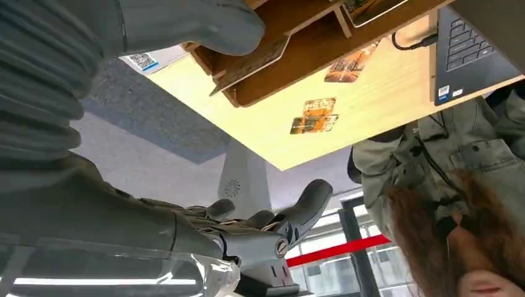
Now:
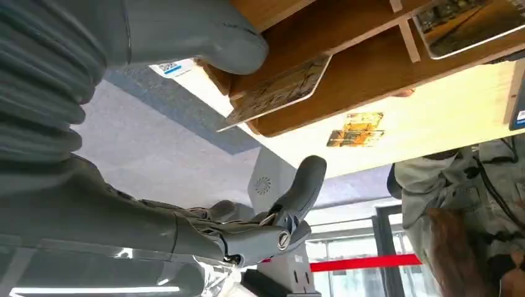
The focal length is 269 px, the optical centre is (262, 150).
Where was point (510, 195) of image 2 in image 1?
[447, 166]
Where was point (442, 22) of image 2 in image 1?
[359, 6]
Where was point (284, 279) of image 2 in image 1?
[264, 276]
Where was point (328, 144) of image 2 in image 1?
[291, 132]
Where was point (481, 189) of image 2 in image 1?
[424, 164]
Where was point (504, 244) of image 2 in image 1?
[447, 208]
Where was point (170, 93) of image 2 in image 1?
[129, 106]
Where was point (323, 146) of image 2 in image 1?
[287, 134]
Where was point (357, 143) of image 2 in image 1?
[317, 129]
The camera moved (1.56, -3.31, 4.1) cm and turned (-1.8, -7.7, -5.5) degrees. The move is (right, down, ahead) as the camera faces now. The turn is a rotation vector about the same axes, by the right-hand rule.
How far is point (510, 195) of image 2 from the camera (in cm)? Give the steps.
Match in image 1: (447, 166)
Lens distortion: small
With the camera's turn undone = (447, 166) rotated by (1.8, 7.7, 5.5) degrees = (503, 180)
Disparity in y = 180 - 195 = -15 px
Pixels from centre = 180 - 150 = 30 px
Depth = (focal length · move down - pixels from centre · move ahead) / disparity = (269 · (-3.31) - 30 · 4.1) / (-15) = (-890.39 - 123) / (-15) = -1013.39 / (-15) = 67.6 cm
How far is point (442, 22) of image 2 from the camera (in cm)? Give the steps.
Match in image 1: (359, 6)
Lens distortion: small
With the camera's turn undone = (359, 6) rotated by (1.8, 7.7, 5.5) degrees = (420, -2)
Disparity in y = -2 - 22 = -24 px
Pixels from centre = -2 - 150 = -152 px
Depth = (focal length · move down - pixels from centre · move ahead) / disparity = (269 · (-3.31) - (-152) · 4.1) / (-24) = (-890.39 - (-623.2)) / (-24) = -267.19 / (-24) = 11.1 cm
